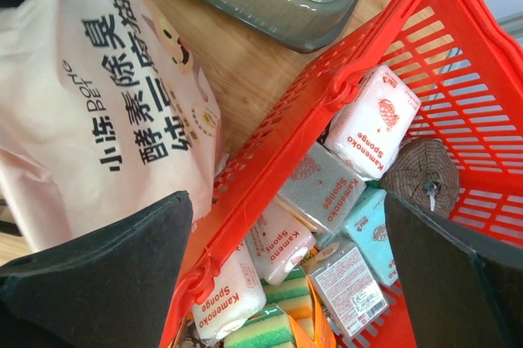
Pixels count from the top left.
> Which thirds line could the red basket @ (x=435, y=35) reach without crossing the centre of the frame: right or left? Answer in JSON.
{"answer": "right"}
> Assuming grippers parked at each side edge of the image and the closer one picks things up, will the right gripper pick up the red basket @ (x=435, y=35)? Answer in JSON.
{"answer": "yes"}
